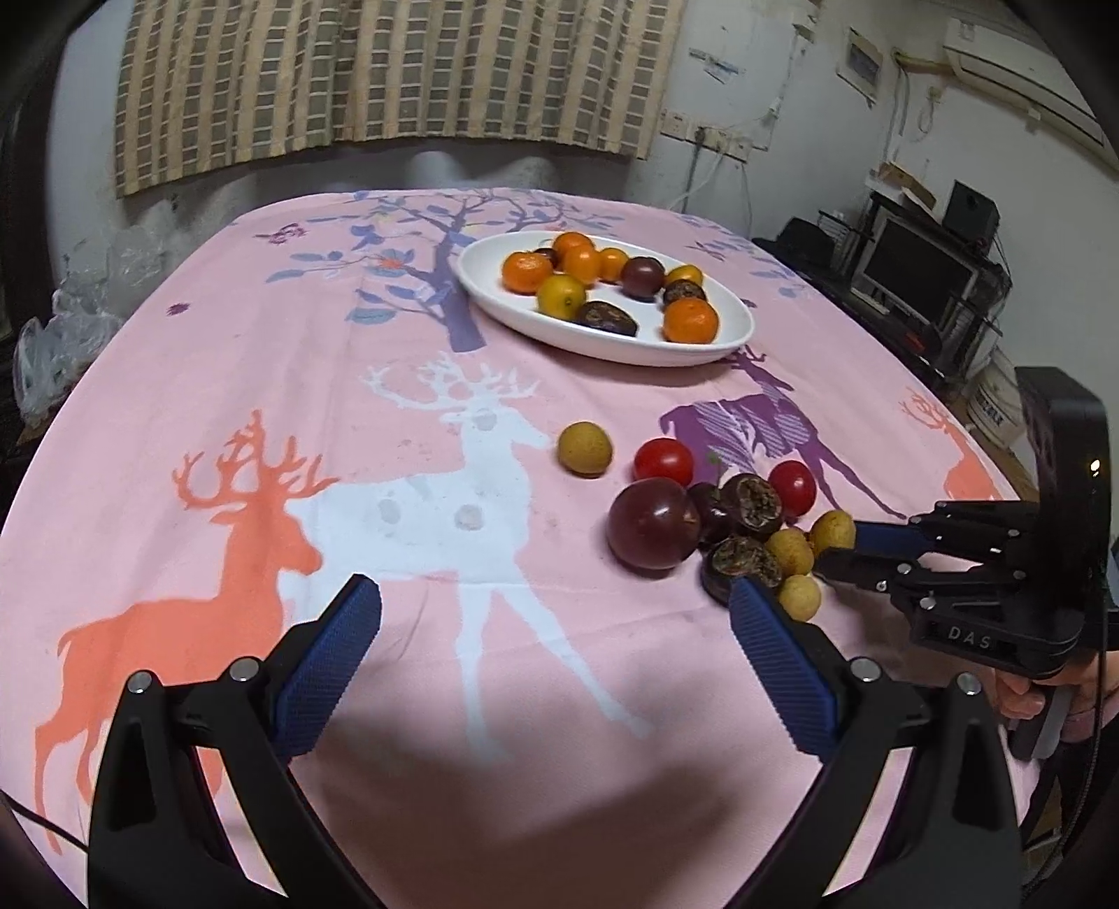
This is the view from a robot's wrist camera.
For a two-finger grasp, how wide is the yellow fruit @ (x=585, y=449) in millimetres? Reply in plain English.
The yellow fruit @ (x=585, y=449) is approximately 28 millimeters in width.

Of the two, the yellow fruit @ (x=585, y=449) and the dark round fruit @ (x=654, y=519), which is closest to the camera? Reply in plain English.
Measured from the camera, the closer of the yellow fruit @ (x=585, y=449) and the dark round fruit @ (x=654, y=519) is the dark round fruit.

Give your best guess for how wide the dark round fruit @ (x=654, y=519) is. Give it in millimetres. Reply in plain English.
The estimated width of the dark round fruit @ (x=654, y=519) is 38 millimeters.

Depth reading at the white oval plate in millimetres? Reply in plain English.
The white oval plate has a depth from the camera of 345 millimeters.

